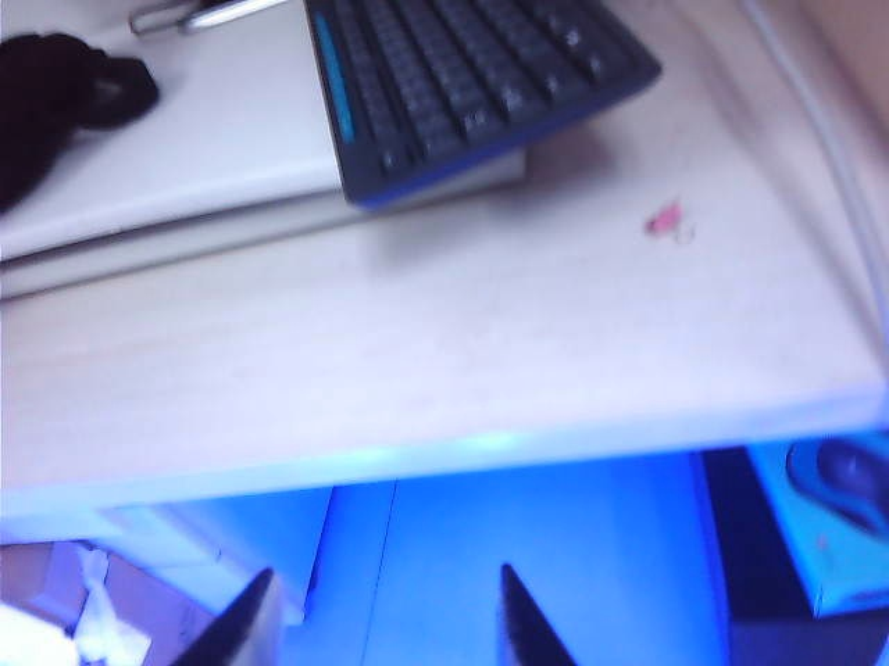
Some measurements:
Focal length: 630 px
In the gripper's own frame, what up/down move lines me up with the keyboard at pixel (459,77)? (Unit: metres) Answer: up by 0.028
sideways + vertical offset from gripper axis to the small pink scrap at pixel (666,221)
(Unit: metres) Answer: right by 0.106 and down by 0.031
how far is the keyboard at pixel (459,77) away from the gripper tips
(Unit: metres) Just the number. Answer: 0.257
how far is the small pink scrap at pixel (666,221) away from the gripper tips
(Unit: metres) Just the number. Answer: 0.250
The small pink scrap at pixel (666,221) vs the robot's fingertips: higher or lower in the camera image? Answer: higher
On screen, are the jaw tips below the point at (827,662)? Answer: no
